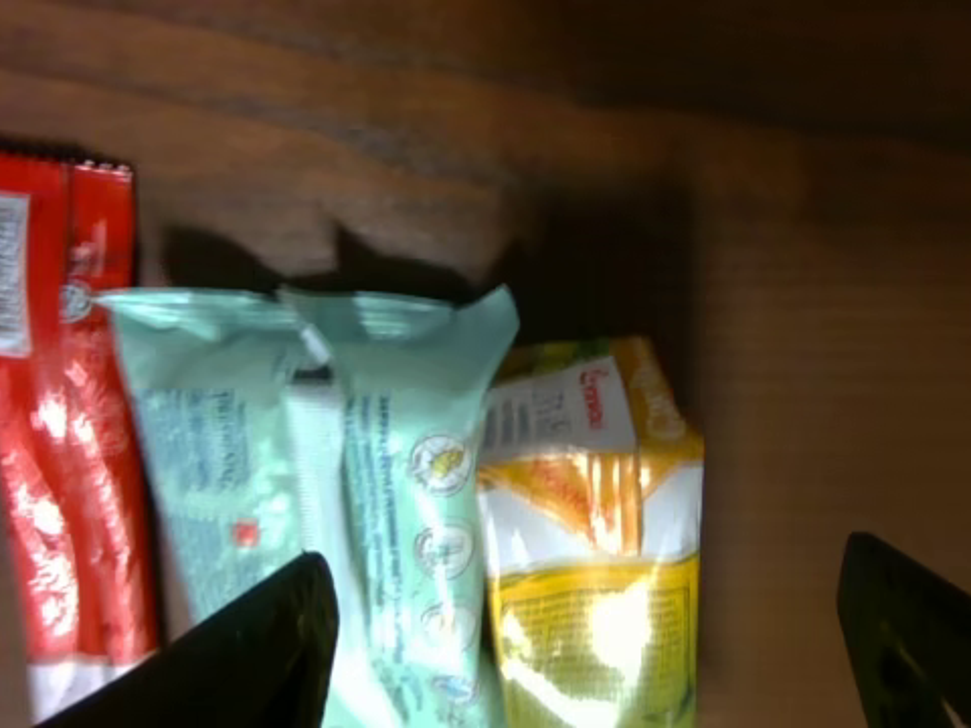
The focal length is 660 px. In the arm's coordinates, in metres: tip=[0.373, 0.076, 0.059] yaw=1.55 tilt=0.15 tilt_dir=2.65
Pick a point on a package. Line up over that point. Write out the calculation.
Package: at (591, 447)
Going straight down, the gripper lands at: (563, 543)
Gap right in the picture ≈ 0.004 m
Gap up in the picture ≈ 0.017 m
Picture right, in the arm's axes = (cos(yaw), sin(yaw)) = (cos(1.55), sin(1.55)) = (0.021, 1.000)
Picture up, in the arm's axes = (-sin(yaw), cos(yaw)) = (-1.000, 0.021)
Move = gap right * picture right + gap up * picture up = 0.004 * (0.021, 1.000) + 0.017 * (-1.000, 0.021) = (-0.017, 0.004) m
New position = tip + move = (0.373, 0.076) + (-0.017, 0.004) = (0.356, 0.080) m
Length of the move = sqrt((-0.017)^2 + 0.004^2) = 0.017 m
Lined up to begin with (within 0.02 m)? 0.017 < 0.02, so yes
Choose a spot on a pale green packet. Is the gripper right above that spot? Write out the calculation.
Pale green packet: at (417, 352)
Going straight down, the gripper lands at: (563, 543)
Gap right in the picture ≈ -0.028 m
Gap up in the picture ≈ 0.023 m
Picture right, in the arm's axes = (cos(yaw), sin(yaw)) = (cos(1.55), sin(1.55)) = (0.021, 1.000)
Picture up, in the arm's axes = (-sin(yaw), cos(yaw)) = (-1.000, 0.021)
Move = gap right * picture right + gap up * picture up = -0.028 * (0.021, 1.000) + 0.023 * (-1.000, 0.021) = (-0.024, -0.028) m
New position = tip + move = (0.373, 0.076) + (-0.024, -0.028) = (0.349, 0.048) m
Length of the move = sqrt((-0.024)^2 + (-0.028)^2) = 0.037 m
Lined up (within 0.02 m)? 0.037 >= 0.02, so no
